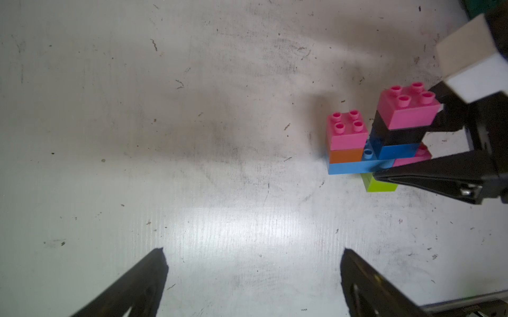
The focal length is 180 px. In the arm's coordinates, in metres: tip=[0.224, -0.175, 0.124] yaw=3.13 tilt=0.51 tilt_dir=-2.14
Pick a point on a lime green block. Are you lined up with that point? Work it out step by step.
Lime green block: at (374, 186)
Spot straight below the gripper: (225, 200)
Error right in the picture ~ 0.187 m
Error up in the picture ~ 0.010 m
Picture right, in the arm's axes = (cos(yaw), sin(yaw)) = (cos(3.13), sin(3.13)) = (-1.000, 0.012)
Picture up, in the arm's axes = (-sin(yaw), cos(yaw)) = (-0.012, -1.000)
Move = error right * picture right + error up * picture up = 0.187 * (-1.000, 0.012) + 0.010 * (-0.012, -1.000) = (-0.187, -0.008) m
New position = tip + move = (0.224, -0.175) + (-0.187, -0.008) = (0.037, -0.183) m
Distance to move = sqrt((-0.187)**2 + (-0.008)**2) = 0.187 m
Lined up (within 0.02 m)? 0.187 >= 0.02, so no
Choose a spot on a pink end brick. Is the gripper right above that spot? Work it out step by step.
Pink end brick: at (408, 106)
Spot straight below the gripper: (225, 200)
Error right in the picture ~ 0.155 m
Error up in the picture ~ 0.091 m
Picture right, in the arm's axes = (cos(yaw), sin(yaw)) = (cos(3.13), sin(3.13)) = (-1.000, 0.012)
Picture up, in the arm's axes = (-sin(yaw), cos(yaw)) = (-0.012, -1.000)
Move = error right * picture right + error up * picture up = 0.155 * (-1.000, 0.012) + 0.091 * (-0.012, -1.000) = (-0.156, -0.089) m
New position = tip + move = (0.224, -0.175) + (-0.156, -0.089) = (0.068, -0.264) m
Distance to move = sqrt((-0.156)**2 + (-0.089)**2) = 0.180 m
Lined up (within 0.02 m)? 0.180 >= 0.02, so no
